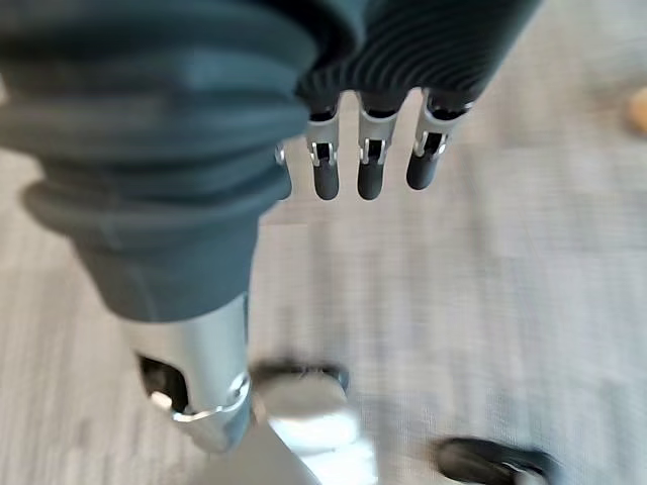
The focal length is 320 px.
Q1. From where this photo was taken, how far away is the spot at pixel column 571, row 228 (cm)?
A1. 57.2 centimetres

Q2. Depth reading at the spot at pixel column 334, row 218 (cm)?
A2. 62.0 centimetres

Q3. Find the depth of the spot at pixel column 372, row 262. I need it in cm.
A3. 59.7 centimetres

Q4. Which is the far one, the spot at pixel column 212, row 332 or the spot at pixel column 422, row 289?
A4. The spot at pixel column 422, row 289

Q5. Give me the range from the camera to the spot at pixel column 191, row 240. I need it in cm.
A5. 4.7 centimetres

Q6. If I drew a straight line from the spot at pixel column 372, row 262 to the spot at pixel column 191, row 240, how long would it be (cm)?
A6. 56.6 centimetres

